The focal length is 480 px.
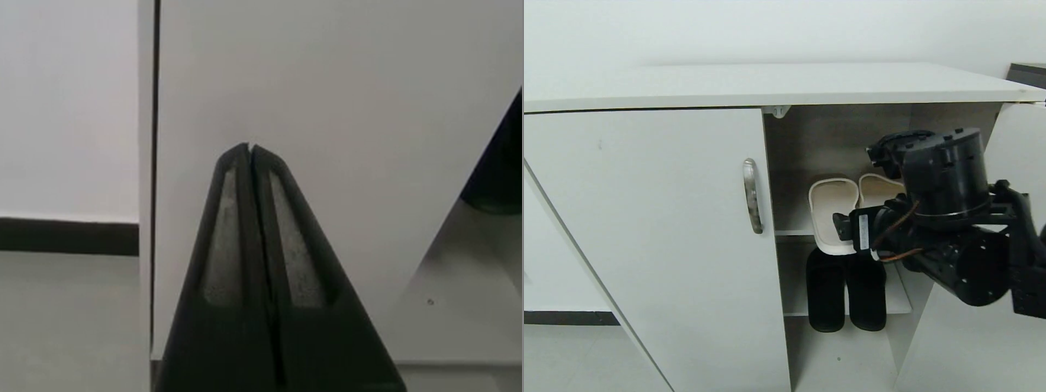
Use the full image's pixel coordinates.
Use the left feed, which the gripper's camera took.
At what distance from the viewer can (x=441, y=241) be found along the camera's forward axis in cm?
65.2

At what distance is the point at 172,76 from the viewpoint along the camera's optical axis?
9.91 inches

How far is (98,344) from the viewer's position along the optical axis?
0.592 meters

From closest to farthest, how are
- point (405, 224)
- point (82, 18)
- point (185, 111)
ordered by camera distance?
1. point (185, 111)
2. point (405, 224)
3. point (82, 18)

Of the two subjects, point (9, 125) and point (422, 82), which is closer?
point (422, 82)

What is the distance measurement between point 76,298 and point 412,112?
51.5cm

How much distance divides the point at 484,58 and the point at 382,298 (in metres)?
0.221

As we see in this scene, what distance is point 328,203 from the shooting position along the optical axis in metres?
0.338

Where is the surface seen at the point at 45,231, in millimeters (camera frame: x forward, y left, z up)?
(644, 305, -50)

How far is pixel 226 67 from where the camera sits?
0.255 metres

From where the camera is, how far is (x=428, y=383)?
0.627 m

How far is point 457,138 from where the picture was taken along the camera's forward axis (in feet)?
1.043

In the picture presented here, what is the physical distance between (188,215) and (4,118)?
0.350 m

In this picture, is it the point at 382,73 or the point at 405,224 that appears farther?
the point at 405,224

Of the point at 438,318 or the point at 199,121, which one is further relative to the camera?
the point at 438,318

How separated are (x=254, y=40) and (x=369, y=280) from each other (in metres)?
0.239

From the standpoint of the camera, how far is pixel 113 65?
20.05 inches

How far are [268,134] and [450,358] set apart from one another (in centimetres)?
38.0

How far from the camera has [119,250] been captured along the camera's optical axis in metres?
0.679

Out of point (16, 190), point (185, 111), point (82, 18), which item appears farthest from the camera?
point (16, 190)

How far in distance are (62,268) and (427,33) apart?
57.5 cm

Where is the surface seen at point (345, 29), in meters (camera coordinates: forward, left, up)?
(0.253, -0.044, 0.088)

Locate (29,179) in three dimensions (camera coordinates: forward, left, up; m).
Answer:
(0.595, 0.305, 0.022)
